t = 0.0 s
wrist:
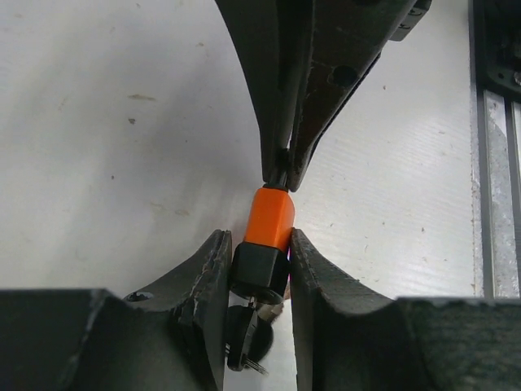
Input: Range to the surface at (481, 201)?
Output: 23.2 cm
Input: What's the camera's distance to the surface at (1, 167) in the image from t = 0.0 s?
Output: 15.4 cm
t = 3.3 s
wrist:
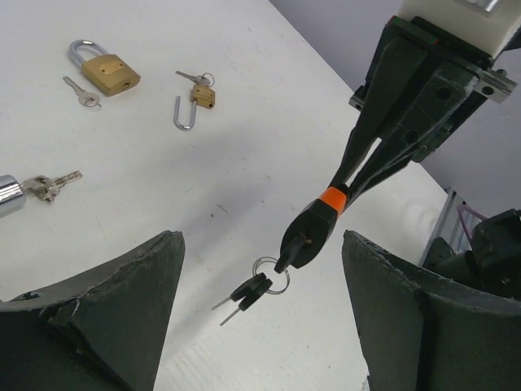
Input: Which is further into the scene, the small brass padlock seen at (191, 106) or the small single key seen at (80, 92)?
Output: the small brass padlock
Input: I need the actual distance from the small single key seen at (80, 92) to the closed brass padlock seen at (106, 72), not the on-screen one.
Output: 3.5 cm
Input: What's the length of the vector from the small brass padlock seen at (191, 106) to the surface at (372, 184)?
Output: 25.5 cm
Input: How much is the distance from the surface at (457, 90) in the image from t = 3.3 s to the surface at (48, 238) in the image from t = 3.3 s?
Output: 29.6 cm
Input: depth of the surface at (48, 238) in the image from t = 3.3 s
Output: 24.6 cm
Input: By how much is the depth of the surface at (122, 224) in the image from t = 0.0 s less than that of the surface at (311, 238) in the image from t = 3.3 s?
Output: 2.6 cm
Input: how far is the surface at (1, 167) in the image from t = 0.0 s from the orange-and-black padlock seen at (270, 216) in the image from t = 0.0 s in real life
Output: 13.5 cm
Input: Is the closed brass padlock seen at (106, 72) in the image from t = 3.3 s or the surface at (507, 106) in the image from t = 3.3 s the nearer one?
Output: the closed brass padlock seen at (106, 72) in the image from t = 3.3 s
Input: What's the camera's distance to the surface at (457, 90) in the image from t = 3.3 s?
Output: 17.2 cm
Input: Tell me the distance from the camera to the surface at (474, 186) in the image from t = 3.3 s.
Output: 68.0 cm
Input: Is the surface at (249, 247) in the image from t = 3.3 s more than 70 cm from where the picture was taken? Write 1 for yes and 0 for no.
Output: 0
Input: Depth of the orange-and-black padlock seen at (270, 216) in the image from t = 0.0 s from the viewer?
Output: 12.9 cm
